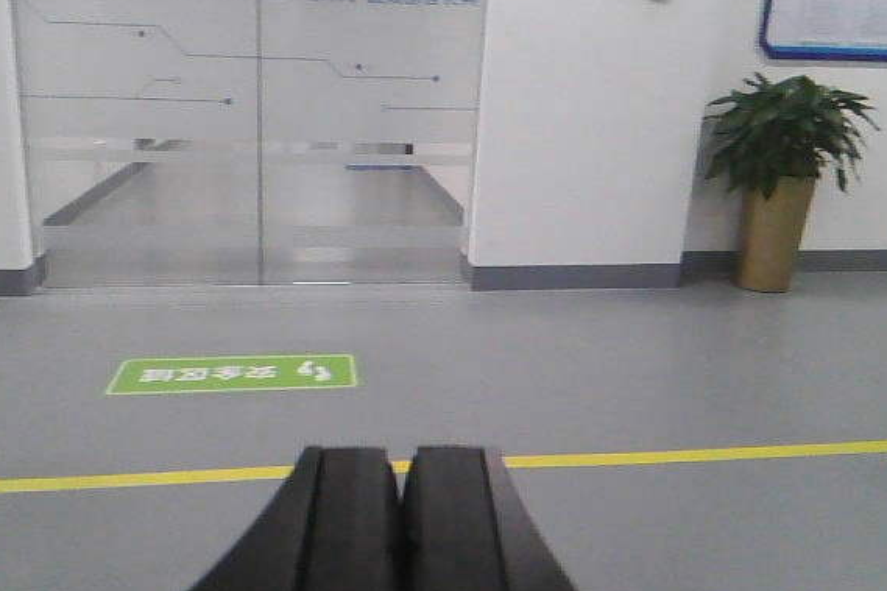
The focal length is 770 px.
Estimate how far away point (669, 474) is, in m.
1.923
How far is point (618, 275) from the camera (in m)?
3.395
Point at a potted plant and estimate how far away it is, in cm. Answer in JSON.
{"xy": [781, 131], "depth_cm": 314.4}
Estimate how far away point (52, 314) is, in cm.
293.0
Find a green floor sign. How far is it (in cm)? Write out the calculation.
Pixel: (272, 370)
Edge pixels: (114, 377), (354, 369)
Size in the image = sqrt((354 - 114)**2 + (377 - 369)**2) = 240 px
True size ~ 74.6 cm
Depth = focal length * true size / size in the image = 770 * 74.6 / 240 = 239.3 cm
